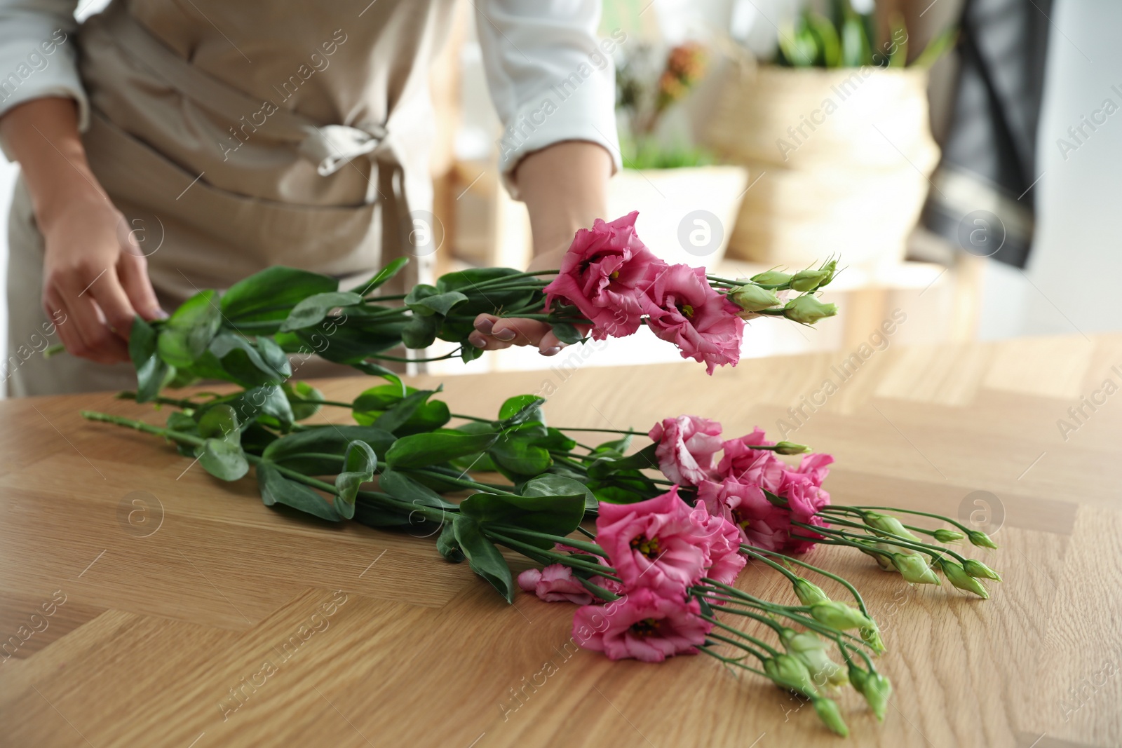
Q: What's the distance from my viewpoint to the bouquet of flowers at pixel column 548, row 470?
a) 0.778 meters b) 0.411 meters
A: a)
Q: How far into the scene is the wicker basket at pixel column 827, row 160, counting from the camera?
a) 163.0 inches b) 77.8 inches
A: b)
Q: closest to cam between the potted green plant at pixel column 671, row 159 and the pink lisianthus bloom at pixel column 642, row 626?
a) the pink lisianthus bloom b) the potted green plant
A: a)
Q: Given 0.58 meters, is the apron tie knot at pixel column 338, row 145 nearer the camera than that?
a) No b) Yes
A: a)
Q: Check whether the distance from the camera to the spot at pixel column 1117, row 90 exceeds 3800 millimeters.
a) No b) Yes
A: a)
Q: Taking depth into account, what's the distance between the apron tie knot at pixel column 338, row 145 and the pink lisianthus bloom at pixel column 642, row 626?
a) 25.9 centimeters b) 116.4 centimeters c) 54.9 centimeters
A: c)
